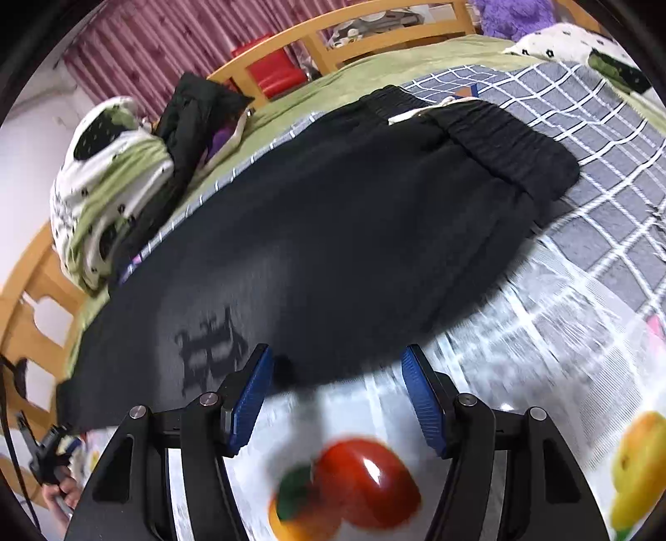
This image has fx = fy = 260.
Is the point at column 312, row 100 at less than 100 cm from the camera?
yes

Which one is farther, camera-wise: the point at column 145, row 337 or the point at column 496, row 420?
the point at column 145, row 337

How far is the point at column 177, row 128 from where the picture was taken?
47.1 cm

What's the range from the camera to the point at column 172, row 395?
14.8 cm

